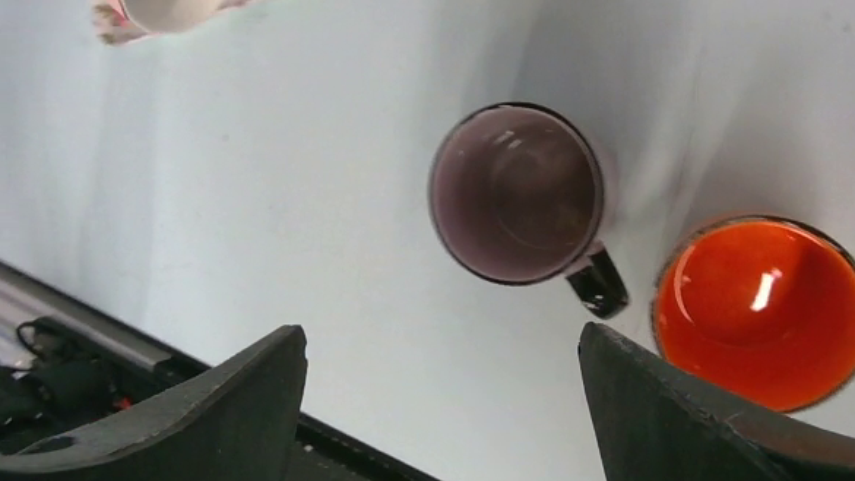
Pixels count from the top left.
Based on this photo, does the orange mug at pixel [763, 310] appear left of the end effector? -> no
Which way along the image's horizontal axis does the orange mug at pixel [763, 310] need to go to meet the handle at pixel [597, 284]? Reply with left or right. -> left
